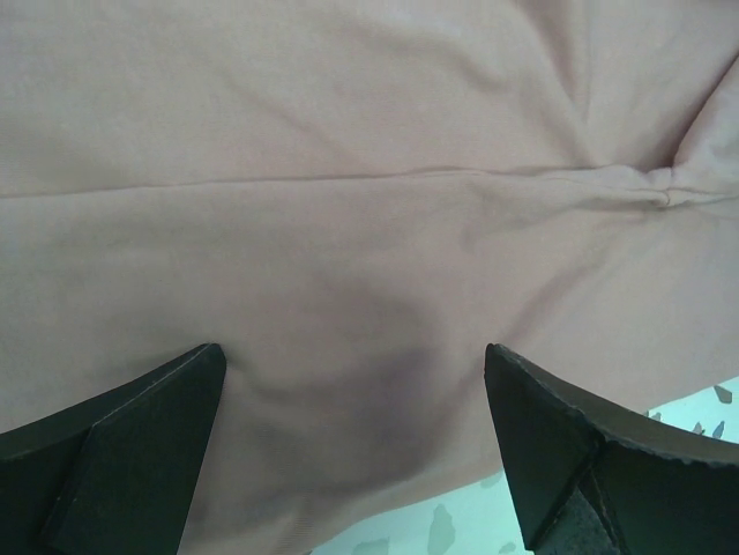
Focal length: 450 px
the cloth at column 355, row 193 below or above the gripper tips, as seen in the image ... above
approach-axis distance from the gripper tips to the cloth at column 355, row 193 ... 5.4 centimetres
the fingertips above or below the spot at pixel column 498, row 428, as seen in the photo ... above
